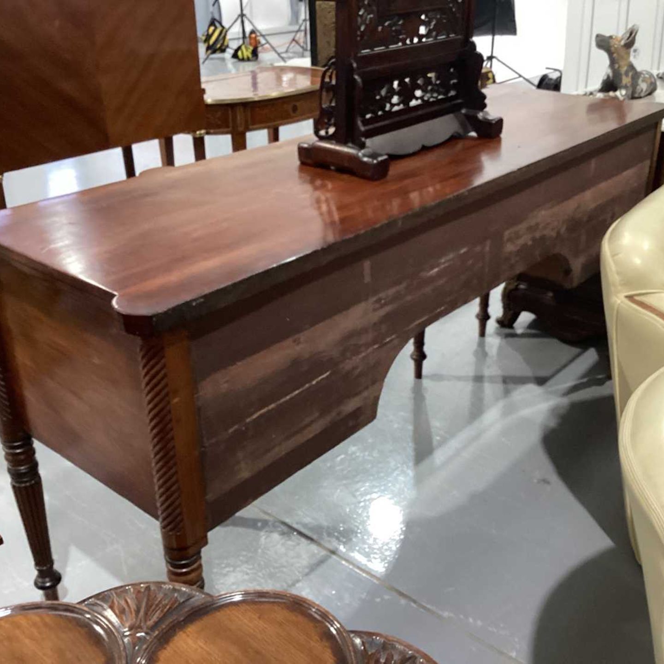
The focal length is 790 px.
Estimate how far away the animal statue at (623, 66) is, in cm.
260.0
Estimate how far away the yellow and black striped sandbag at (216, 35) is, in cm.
789.8
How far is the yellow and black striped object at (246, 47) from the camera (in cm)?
766.8
